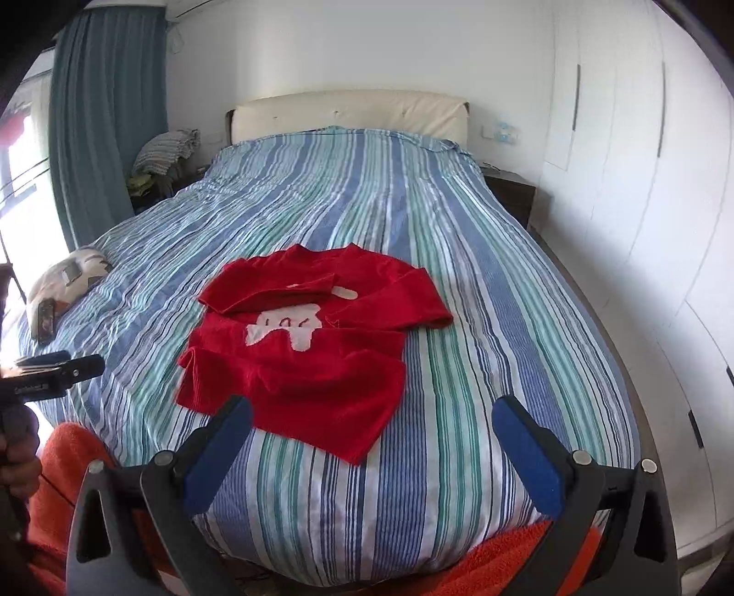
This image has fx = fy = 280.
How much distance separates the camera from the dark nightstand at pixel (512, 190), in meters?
About 1.460 meters.

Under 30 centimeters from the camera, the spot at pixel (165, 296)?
Nope

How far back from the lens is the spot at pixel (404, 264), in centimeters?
Maybe 56.7 centimeters.

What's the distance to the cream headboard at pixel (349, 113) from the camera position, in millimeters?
Roughly 1411 millimeters from the viewpoint.

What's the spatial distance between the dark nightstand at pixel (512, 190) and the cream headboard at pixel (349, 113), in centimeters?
111.3 centimeters or so.

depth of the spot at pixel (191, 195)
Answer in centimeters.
Roughly 118.9 centimeters.

